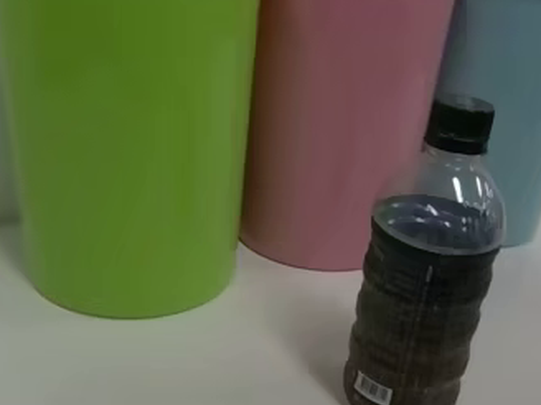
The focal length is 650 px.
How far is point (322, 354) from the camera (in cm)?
43.0
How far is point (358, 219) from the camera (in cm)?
50.8
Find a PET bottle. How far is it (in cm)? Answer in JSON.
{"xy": [421, 285], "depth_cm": 32.2}
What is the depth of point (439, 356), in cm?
34.5
